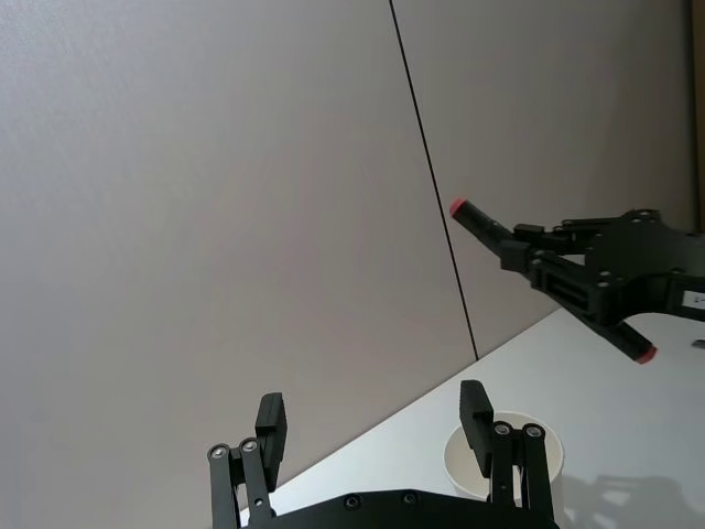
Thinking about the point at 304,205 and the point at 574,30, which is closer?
the point at 304,205

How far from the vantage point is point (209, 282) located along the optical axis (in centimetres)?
43.4

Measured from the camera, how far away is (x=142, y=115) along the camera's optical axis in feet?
1.277

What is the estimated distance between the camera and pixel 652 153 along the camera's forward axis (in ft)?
2.434

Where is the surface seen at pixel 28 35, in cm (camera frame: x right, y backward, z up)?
(-26.2, -34.6, 17.8)

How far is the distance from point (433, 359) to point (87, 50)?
19.86 inches

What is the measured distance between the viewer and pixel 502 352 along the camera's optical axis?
61.6 centimetres

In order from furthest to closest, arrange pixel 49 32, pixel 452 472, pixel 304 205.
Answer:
pixel 304 205, pixel 49 32, pixel 452 472

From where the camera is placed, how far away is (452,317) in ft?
1.924

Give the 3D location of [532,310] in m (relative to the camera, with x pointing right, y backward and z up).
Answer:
(0.272, -0.659, -0.079)

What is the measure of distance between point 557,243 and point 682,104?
718mm

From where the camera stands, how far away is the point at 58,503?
39.1 centimetres

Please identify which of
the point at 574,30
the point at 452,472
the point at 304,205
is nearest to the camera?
the point at 452,472

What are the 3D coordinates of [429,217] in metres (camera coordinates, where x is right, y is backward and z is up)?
(0.095, -0.550, 0.051)

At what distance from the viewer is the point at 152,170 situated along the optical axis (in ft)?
1.306

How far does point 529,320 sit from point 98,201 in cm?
58.3

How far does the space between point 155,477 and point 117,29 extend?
0.422m

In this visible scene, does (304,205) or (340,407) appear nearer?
(304,205)

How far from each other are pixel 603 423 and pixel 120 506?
49.3 centimetres

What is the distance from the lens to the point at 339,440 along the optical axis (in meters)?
0.525

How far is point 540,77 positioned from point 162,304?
56.7cm

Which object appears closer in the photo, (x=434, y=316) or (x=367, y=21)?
(x=367, y=21)

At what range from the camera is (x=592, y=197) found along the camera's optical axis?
0.686 metres
